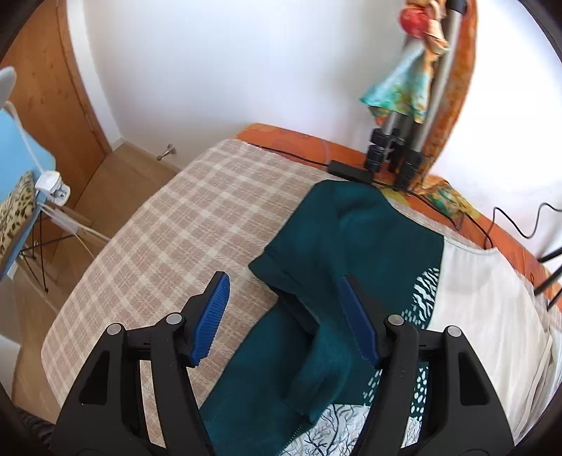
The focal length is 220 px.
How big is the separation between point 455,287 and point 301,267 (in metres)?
0.19

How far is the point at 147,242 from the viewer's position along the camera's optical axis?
0.810 feet

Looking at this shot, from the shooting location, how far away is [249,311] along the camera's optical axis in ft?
0.65

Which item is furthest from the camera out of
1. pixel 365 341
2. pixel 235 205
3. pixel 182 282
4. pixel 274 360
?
pixel 235 205

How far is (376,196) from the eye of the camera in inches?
10.12

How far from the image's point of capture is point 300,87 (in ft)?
1.05

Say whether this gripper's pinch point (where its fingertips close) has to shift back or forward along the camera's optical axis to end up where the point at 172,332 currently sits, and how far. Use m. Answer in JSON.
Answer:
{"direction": "back", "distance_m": 0.066}

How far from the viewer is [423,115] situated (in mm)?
189

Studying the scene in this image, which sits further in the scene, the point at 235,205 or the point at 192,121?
the point at 192,121

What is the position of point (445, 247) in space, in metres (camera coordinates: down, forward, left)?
(0.031, 0.220, -0.209)

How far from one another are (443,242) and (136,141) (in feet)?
4.21

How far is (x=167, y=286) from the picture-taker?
0.21 m

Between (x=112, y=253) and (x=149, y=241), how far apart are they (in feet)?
0.23

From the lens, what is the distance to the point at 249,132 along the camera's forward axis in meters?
0.39

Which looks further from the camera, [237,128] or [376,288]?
[237,128]

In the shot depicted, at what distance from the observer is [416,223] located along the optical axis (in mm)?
240

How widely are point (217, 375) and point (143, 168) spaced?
104.9cm

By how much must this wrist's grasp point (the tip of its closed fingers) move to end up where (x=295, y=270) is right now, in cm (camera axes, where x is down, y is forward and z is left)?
(1.0, 7.9, -1.2)

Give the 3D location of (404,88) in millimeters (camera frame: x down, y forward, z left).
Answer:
(-151, 181, -137)

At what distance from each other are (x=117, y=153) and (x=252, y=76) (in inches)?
46.57

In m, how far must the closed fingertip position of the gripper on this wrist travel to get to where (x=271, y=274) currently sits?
0.08

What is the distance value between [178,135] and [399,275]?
2.421ft

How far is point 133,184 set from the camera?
841 millimetres

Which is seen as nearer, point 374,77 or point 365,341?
point 365,341

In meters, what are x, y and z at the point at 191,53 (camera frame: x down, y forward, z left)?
(-0.389, 0.351, 0.207)

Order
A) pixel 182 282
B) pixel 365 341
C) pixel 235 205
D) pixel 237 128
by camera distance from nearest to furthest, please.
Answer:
pixel 365 341
pixel 182 282
pixel 235 205
pixel 237 128

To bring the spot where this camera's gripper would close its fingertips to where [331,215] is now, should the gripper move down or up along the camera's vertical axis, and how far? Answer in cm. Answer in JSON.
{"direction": "up", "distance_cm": 4.5}
